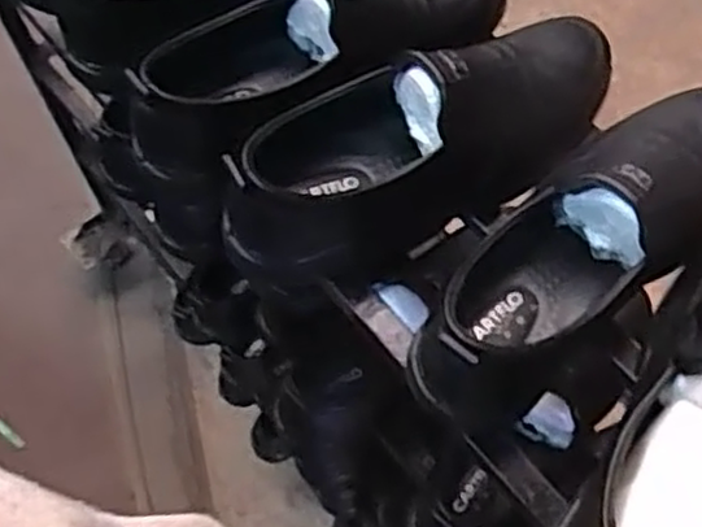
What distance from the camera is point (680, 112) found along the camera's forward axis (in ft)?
1.893

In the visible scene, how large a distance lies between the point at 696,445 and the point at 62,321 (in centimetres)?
142.8

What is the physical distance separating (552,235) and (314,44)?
8.10 inches

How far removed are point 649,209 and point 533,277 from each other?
0.082 meters

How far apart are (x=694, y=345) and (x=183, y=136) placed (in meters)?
0.327

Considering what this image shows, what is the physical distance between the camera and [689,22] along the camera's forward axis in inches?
79.34

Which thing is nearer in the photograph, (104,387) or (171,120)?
(171,120)

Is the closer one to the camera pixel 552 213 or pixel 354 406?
pixel 552 213

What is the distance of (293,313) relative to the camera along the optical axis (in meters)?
0.762

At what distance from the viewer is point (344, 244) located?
0.562 m

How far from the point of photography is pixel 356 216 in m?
0.546

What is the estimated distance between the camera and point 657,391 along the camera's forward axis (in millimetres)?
485

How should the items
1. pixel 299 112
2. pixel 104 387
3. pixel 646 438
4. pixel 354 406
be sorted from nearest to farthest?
pixel 646 438
pixel 299 112
pixel 354 406
pixel 104 387

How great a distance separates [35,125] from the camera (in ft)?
6.973

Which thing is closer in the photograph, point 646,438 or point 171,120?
point 646,438

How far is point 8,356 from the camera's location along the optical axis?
66.73 inches

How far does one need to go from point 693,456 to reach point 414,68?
0.884 feet

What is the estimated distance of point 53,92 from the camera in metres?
1.258

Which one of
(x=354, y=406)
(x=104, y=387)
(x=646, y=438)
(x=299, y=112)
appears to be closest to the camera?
(x=646, y=438)

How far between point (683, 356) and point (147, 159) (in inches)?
13.65

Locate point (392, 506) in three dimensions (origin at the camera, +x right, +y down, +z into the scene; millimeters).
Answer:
(47, 252, 987)

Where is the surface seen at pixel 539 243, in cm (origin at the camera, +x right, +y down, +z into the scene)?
(12.0, -1.4, 56.1)

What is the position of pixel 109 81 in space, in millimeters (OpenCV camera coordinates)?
(-170, -131, 636)
